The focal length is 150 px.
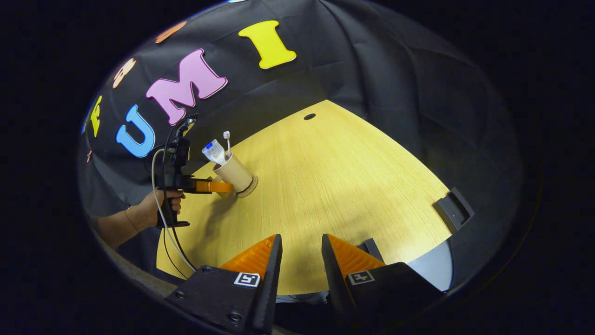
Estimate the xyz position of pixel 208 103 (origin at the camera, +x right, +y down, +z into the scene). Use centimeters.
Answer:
(-40.4, -34.7, 51.6)

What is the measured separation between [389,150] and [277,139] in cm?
40.4

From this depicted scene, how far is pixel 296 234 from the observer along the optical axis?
248 mm

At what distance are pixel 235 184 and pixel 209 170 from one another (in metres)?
0.402

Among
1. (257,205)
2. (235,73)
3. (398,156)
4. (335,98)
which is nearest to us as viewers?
(398,156)

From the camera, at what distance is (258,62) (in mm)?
446

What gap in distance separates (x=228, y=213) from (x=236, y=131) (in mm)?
485

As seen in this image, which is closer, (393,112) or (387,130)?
(393,112)

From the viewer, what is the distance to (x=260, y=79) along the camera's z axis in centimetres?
51.3

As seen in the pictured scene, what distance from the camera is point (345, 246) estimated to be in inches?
4.49

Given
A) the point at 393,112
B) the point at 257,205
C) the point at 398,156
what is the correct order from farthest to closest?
the point at 393,112, the point at 257,205, the point at 398,156

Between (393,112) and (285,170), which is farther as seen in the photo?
(393,112)

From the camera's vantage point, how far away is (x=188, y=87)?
41.6cm

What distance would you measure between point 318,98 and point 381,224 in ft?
2.206

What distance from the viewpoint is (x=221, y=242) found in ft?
1.015

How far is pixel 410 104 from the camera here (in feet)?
1.445

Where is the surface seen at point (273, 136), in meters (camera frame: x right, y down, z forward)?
(-0.103, -0.164, 0.599)

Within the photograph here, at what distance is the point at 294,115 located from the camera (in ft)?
2.187

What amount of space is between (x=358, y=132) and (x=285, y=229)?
0.326 metres

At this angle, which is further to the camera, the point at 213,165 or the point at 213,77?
the point at 213,165

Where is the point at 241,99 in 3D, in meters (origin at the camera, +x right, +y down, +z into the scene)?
(-0.254, -0.364, 0.561)

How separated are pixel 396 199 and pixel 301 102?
632mm

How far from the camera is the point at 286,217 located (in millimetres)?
286
